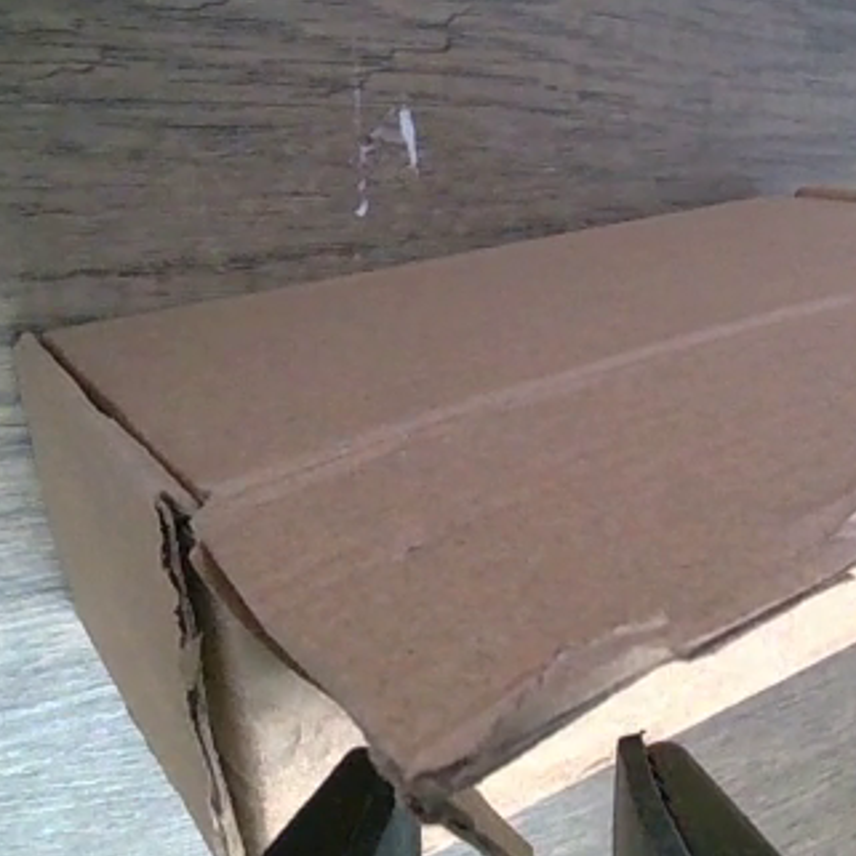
According to the wrist camera, the cardboard at (492, 513) sits relative to the claw's center line at 2.3 cm up.
Counting only the direction the gripper points, the cardboard at (492, 513) is ahead of the jaw tips by 1.3 cm.
